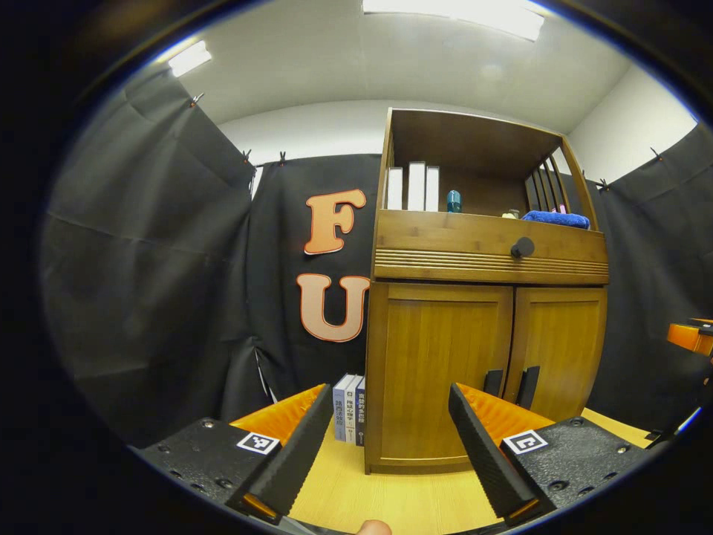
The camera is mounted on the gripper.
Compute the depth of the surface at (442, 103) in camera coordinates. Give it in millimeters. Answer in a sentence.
Looking through the camera, the surface at (442, 103) is about 1966 millimeters away.
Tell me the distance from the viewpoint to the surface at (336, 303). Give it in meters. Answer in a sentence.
From where the picture was taken, the surface at (336, 303) is about 0.989 meters away.
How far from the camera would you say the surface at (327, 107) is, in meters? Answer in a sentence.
The surface at (327, 107) has a depth from the camera of 2.128 meters.
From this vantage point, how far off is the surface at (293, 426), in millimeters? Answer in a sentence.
The surface at (293, 426) sits 93 millimeters from the camera.
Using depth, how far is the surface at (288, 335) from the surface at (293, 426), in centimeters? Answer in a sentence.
A string stretched from the surface at (288, 335) to the surface at (293, 426) would measure 101.3 centimeters.
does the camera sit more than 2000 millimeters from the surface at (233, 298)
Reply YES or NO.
NO
